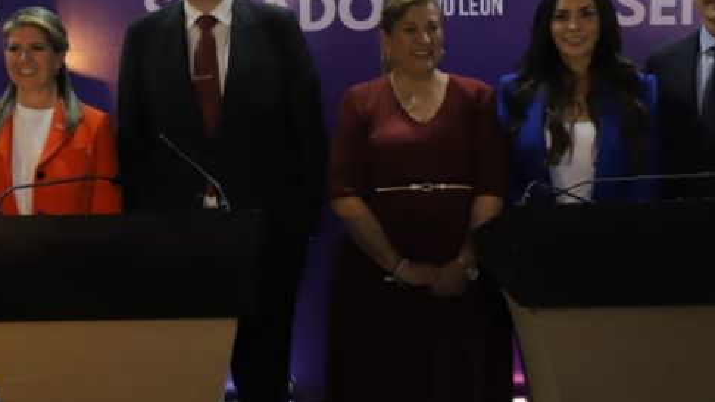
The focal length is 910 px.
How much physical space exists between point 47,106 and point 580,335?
4.82 ft

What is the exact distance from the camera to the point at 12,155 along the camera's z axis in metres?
2.30

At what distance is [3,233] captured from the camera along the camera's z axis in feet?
5.31

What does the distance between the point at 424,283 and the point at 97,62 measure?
191cm

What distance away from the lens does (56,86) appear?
2.40 metres

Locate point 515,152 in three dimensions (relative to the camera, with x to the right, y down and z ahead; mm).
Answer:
(398, -123, 2370)

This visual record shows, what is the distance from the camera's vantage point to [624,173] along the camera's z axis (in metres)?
2.29

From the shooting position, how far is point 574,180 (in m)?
2.30

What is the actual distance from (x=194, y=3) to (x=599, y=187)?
116 centimetres

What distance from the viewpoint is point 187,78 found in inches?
94.6

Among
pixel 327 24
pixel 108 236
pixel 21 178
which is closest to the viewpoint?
pixel 108 236

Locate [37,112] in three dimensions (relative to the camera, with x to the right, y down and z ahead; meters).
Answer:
(-0.84, -0.23, 2.35)

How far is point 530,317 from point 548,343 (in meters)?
0.10

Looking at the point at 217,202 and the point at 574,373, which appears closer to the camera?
the point at 574,373

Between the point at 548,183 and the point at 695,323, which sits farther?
the point at 548,183

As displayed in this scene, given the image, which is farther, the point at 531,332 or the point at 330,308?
the point at 330,308

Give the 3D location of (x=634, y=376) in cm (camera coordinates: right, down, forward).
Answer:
(51, 33, 175)

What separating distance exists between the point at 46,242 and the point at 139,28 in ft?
3.27

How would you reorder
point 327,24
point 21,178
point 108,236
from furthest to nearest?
point 327,24 → point 21,178 → point 108,236

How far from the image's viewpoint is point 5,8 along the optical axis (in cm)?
353

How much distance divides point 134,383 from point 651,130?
1398 millimetres

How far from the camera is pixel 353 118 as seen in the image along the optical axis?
2.39m

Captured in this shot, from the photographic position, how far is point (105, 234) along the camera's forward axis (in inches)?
64.0
